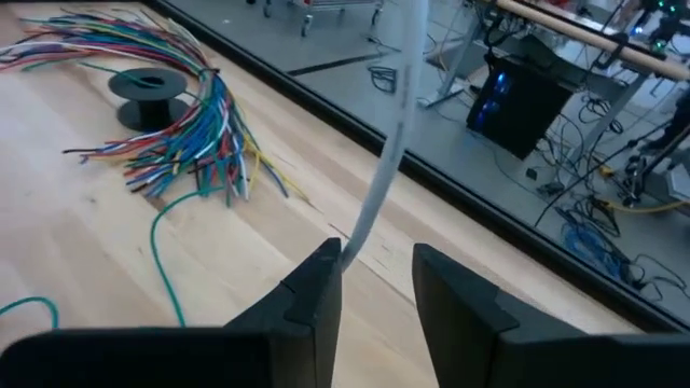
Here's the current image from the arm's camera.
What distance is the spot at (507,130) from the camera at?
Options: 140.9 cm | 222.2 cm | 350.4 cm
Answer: 222.2 cm
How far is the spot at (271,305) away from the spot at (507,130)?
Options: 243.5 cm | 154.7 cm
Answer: 243.5 cm
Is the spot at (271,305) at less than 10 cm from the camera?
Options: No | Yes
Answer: Yes
